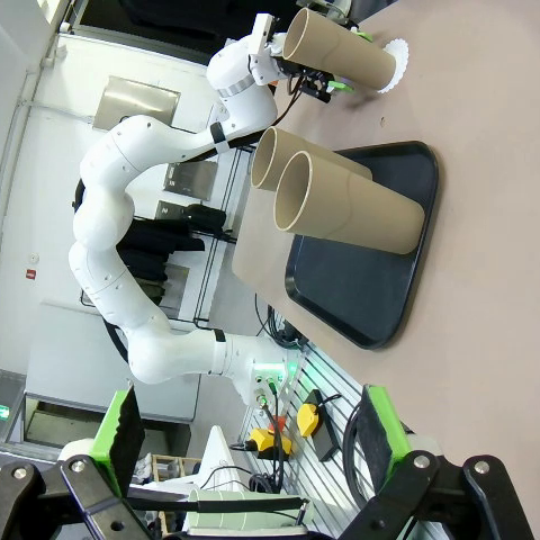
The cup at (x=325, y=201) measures 74 mm across.
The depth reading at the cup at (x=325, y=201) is 383 mm.
